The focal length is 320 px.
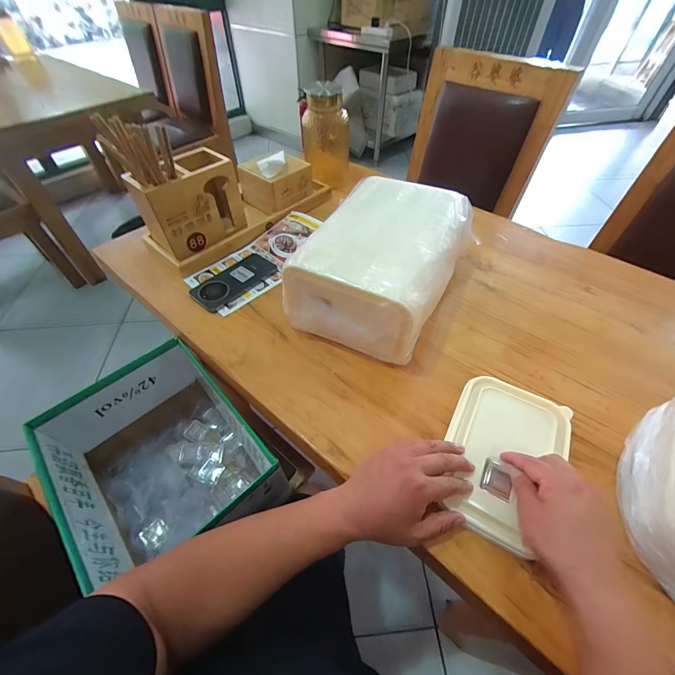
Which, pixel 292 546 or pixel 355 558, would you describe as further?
pixel 355 558

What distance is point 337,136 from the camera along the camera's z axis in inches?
31.12

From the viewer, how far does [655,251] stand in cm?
96.9

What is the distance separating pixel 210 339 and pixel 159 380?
0.173 meters

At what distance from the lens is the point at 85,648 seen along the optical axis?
0.236 meters

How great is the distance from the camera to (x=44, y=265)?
5.137 feet

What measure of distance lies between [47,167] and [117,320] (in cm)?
132.1

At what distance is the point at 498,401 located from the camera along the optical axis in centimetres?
43.3

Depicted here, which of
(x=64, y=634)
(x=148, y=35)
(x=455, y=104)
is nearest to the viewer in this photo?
(x=64, y=634)

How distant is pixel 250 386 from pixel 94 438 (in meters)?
0.329

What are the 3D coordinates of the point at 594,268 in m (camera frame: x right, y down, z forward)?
(0.528, -0.142, 0.657)

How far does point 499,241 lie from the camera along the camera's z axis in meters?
0.699

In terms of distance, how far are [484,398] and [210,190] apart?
25.49 inches

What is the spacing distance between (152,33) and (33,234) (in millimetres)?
1471

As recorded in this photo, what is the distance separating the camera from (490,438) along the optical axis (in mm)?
401

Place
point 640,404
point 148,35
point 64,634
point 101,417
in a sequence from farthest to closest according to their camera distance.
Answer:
point 148,35, point 101,417, point 640,404, point 64,634

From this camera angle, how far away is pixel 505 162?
114.8cm

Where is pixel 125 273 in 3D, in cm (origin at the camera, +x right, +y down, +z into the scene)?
(-41.6, -12.6, 62.9)

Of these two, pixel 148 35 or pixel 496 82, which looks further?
pixel 148 35

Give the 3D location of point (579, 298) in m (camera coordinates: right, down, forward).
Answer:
(0.446, -0.072, 0.590)

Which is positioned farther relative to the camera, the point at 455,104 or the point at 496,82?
the point at 455,104

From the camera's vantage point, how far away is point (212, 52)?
170.9 cm

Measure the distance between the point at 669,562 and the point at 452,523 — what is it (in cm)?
21.1
